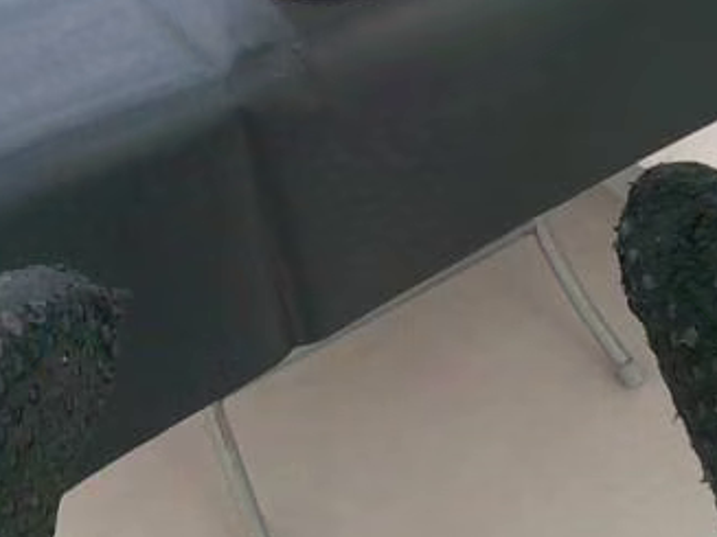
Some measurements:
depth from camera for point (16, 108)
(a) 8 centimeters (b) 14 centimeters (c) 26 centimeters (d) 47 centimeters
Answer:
(c)
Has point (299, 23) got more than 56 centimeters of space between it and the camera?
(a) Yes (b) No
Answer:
(b)
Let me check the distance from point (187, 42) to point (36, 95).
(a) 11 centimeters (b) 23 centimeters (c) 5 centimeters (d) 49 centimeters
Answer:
(c)
